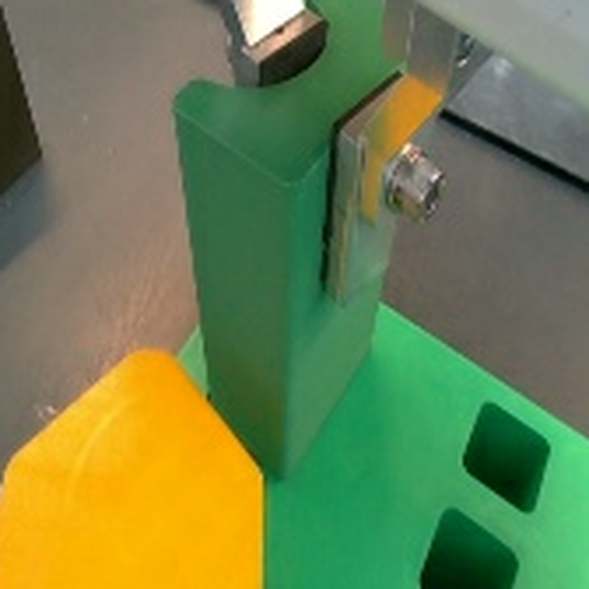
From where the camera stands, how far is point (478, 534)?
7.40 inches

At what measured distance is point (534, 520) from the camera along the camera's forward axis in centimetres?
18.8

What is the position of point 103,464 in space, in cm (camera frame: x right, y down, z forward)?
(-4.7, 3.1, 13.2)

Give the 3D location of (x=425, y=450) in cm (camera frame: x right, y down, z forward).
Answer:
(4.8, 4.2, 19.8)

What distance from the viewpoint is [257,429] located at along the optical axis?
177 millimetres

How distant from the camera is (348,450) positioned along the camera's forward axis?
195mm

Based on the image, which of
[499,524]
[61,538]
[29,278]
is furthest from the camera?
[29,278]

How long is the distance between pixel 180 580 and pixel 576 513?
14.3cm

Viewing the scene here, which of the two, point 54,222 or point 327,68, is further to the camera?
point 54,222

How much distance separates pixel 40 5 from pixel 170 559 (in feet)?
1.271

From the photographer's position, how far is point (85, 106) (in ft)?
1.170

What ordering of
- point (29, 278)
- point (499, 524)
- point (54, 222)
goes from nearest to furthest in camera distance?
point (499, 524)
point (29, 278)
point (54, 222)

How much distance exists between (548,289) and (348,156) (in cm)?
23.3

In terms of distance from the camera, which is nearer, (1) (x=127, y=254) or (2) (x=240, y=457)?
(2) (x=240, y=457)

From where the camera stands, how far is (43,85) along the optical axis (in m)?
0.364

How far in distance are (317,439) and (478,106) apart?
0.791 ft

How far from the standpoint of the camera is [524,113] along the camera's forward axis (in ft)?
1.174

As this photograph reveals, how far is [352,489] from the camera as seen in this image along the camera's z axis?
0.617ft

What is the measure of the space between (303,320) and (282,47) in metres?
0.050

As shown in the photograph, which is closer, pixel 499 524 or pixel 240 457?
pixel 240 457

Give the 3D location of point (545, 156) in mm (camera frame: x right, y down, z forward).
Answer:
(158, -65, 353)

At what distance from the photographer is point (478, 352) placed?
284mm
